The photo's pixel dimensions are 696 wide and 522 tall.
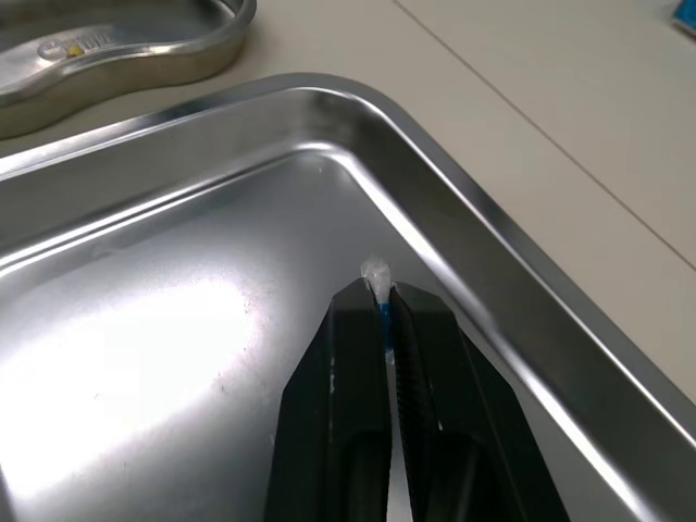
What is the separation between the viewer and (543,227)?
197 millimetres

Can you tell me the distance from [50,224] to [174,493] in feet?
0.344

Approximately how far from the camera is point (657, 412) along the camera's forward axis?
0.440 ft

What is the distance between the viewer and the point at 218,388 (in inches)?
5.44

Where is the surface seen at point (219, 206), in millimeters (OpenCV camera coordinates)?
(-53, -24, 176)

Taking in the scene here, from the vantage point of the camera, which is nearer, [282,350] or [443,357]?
[443,357]

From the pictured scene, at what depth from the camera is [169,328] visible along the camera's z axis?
14.6 cm

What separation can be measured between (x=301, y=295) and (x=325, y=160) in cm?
7.1

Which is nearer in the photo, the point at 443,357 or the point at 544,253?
the point at 443,357

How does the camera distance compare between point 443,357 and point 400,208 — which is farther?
point 400,208

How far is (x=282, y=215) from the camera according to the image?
0.179 m

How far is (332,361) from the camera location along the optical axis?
0.067m

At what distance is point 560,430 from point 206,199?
16.3cm

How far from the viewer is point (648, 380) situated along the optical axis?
13.7 cm

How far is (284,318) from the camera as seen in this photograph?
15.4cm

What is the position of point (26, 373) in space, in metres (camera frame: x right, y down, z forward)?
(-0.100, 0.034, 0.132)

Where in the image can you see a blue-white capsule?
(378, 291)

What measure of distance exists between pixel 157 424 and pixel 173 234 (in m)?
0.071
